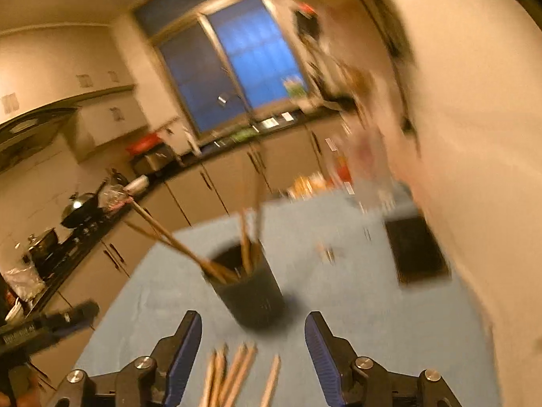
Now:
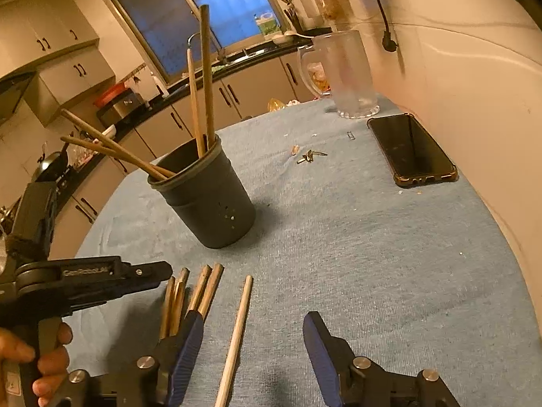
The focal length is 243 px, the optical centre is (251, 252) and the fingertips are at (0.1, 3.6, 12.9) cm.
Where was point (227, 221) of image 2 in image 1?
[260, 308]
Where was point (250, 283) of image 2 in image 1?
[278, 361]
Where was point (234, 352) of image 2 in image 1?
out of view
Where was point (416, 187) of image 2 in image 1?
[416, 291]
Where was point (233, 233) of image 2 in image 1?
[265, 319]
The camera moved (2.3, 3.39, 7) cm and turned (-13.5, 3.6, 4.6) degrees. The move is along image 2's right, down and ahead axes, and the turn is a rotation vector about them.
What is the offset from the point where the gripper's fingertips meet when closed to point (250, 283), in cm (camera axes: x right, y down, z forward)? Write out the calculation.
Same point in image 1: (278, 361)
Lens distortion: too large to triangulate
Depth by eye: about 21.3 cm
Right of the camera = (x - centre x) * depth / focal length = (250 - 251) * 21.3 / 243 = -0.1 cm
Down from the camera = (y - centre y) * depth / focal length = (283 - 252) * 21.3 / 243 = 2.7 cm
Offset = (right, down, depth) - fingertips = (-0.1, 2.7, 21.3) - (0.1, 3.6, 12.9) = (-0.2, -0.9, 8.4) cm
Between the fingers? no
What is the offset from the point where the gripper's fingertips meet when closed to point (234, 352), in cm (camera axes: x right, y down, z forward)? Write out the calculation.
Same point in image 1: out of view, so can't triangulate
Depth by eye: about 17.4 cm
Right of the camera: about -1.3 cm
Down from the camera: about 7.7 cm
Offset = (right, down, depth) - fingertips = (-1.3, 7.7, 17.4) - (0.1, 3.6, 12.9) = (-1.4, 4.1, 4.5) cm
Between the fingers? no
